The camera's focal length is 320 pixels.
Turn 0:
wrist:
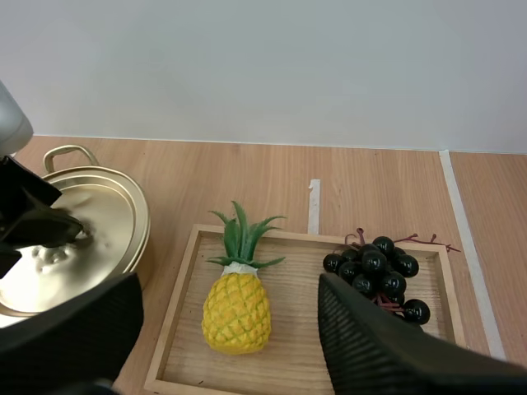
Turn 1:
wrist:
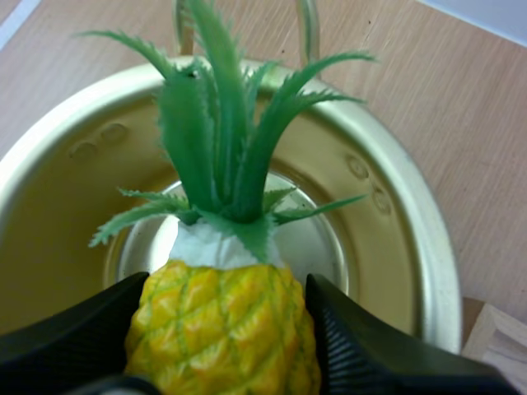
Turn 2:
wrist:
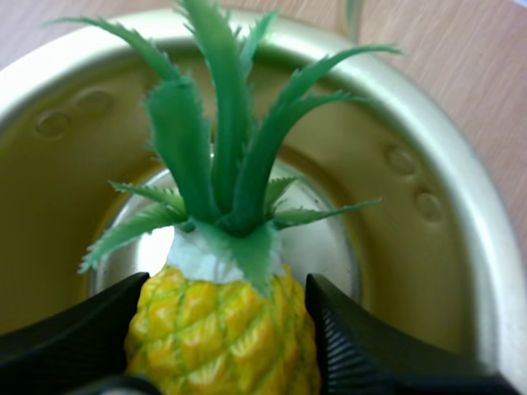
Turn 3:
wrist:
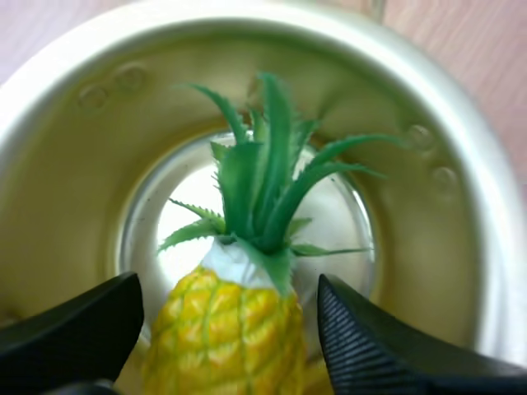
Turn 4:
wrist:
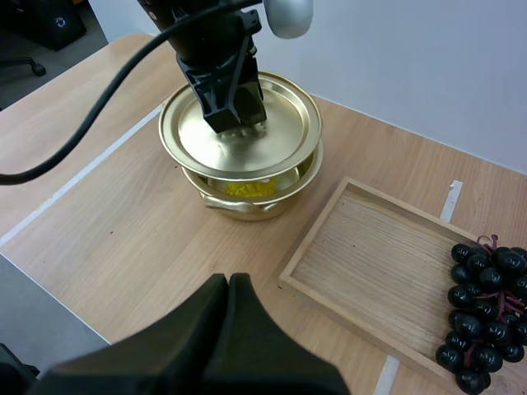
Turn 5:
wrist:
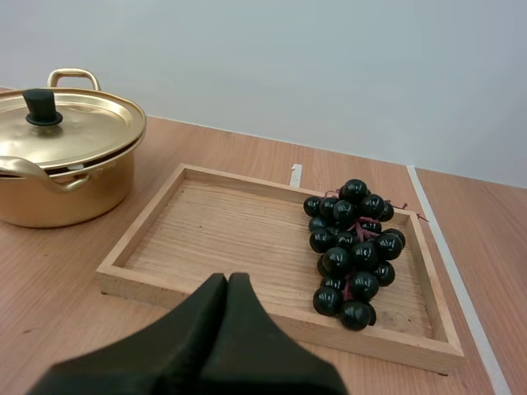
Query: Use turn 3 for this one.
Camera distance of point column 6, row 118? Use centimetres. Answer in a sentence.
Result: The distance from the camera to point column 6, row 118 is 8.6 cm.
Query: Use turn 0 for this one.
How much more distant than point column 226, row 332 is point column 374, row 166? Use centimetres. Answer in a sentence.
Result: From the camera, point column 374, row 166 is more distant than point column 226, row 332 by 16.2 cm.
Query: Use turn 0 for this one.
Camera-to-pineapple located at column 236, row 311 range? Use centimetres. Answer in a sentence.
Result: The range from the camera to the pineapple located at column 236, row 311 is 24.8 cm.
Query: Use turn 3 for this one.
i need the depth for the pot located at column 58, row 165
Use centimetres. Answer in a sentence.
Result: The distance between the lens and the pot located at column 58, row 165 is 10.7 cm.
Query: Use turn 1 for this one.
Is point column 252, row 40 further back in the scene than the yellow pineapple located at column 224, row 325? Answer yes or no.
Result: Yes
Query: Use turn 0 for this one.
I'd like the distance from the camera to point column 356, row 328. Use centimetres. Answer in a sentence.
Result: Relative to the camera, point column 356, row 328 sits at a depth of 8.0 cm.
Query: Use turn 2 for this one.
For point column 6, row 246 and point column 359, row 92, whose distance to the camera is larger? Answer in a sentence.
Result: Between point column 6, row 246 and point column 359, row 92, the greater distance from the camera belongs to point column 6, row 246.
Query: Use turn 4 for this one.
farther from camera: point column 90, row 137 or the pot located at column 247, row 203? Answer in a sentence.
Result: Comparing the pot located at column 247, row 203 and point column 90, row 137, the more distant object is point column 90, row 137.
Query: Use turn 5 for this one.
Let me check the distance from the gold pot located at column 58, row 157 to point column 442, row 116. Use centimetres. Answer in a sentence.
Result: The distance of the gold pot located at column 58, row 157 from point column 442, row 116 is about 44.1 cm.
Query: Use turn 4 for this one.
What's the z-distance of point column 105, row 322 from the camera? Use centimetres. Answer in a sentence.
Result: Measured from the camera, point column 105, row 322 is 32.6 cm away.
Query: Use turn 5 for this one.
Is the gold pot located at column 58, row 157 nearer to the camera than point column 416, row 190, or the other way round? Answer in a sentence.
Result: Weighing point column 416, row 190 against the gold pot located at column 58, row 157 for camera distance, the nearer is the gold pot located at column 58, row 157.
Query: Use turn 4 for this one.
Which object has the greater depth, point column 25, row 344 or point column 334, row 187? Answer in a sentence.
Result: Of point column 25, row 344 and point column 334, row 187, the one sitting further away is point column 25, row 344.
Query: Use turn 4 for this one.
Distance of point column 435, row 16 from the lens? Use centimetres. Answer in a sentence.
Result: From where the picture was taken, point column 435, row 16 is about 35.1 cm away.
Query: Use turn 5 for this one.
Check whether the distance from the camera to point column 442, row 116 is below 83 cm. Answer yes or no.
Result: Yes
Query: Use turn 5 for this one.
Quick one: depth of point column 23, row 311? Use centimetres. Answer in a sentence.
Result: Point column 23, row 311 appears at a camera distance of 22.0 cm.
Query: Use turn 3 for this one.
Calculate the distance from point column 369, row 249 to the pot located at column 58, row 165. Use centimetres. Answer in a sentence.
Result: Point column 369, row 249 and the pot located at column 58, row 165 are 12.5 cm apart.
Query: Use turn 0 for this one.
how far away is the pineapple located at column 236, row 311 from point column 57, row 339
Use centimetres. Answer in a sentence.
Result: The 3D distance between point column 57, row 339 and the pineapple located at column 236, row 311 comes to 18.7 cm.
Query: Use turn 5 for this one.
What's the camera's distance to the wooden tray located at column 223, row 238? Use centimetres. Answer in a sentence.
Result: The picture puts the wooden tray located at column 223, row 238 at a depth of 29.1 cm.
